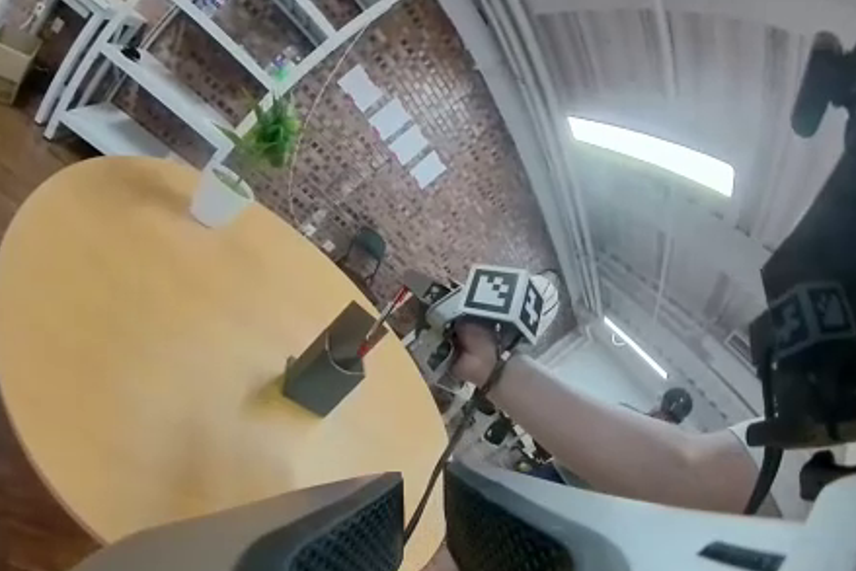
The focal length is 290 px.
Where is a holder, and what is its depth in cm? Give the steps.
Location: (326, 375)
Edge pixels: (314, 340), (358, 384)
Size in the image = √((358 - 314)² + (384 - 340)²) = 62 px
Physical size ≈ 9.1 cm
Distance from the camera = focal length × physical size / size in the image = 290 × 9.1 / 62 = 42.6 cm
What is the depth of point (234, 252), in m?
0.523
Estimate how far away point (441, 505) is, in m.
0.510
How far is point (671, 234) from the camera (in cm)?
197.4
